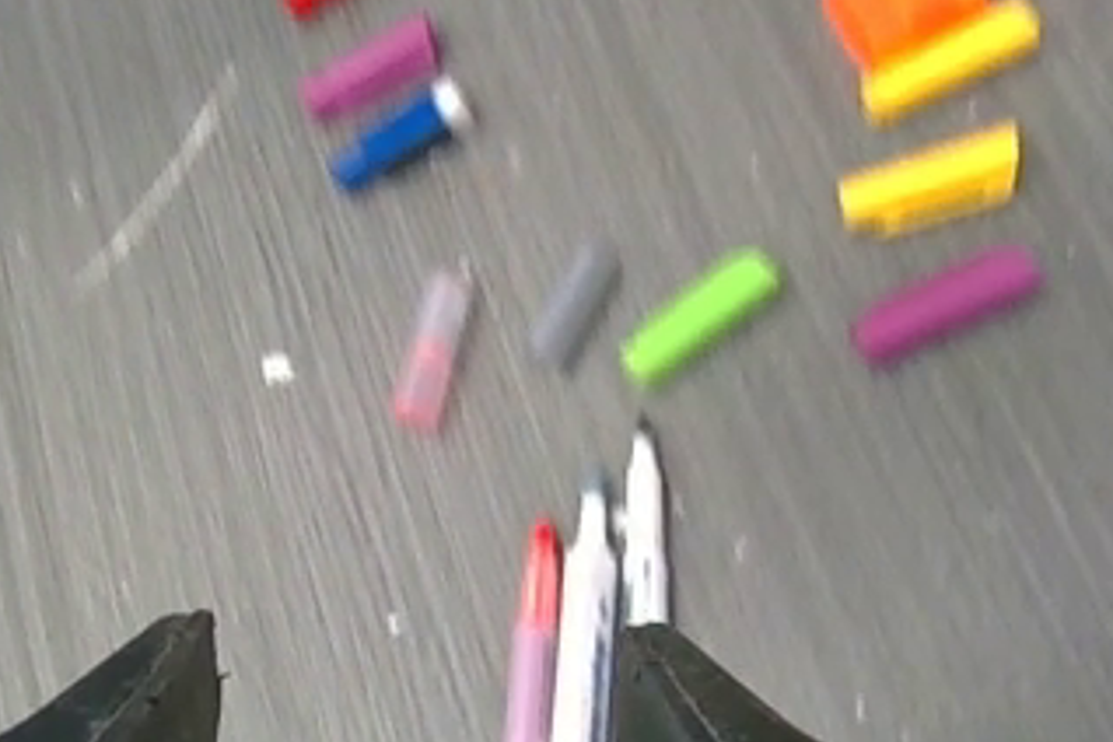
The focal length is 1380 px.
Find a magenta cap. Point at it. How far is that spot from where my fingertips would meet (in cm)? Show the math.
Where the fingertips would meet: at (412, 650), depth: about 14.9 cm
Magenta cap: at (386, 64), depth: about 37.8 cm
Forward = object depth - fingertip depth = 37.8 - 14.9 = 22.9 cm
Right of the fingertips: about -1.0 cm
Down from the fingertips: about -13.3 cm
Distance = sqrt(forward^2 + right^2 + down^2) = sqrt(22.9^2 + (-1.0)^2 + (-13.3)^2) = 26.5 cm
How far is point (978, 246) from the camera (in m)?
0.32
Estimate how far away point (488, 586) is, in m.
0.34
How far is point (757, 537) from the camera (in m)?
0.32
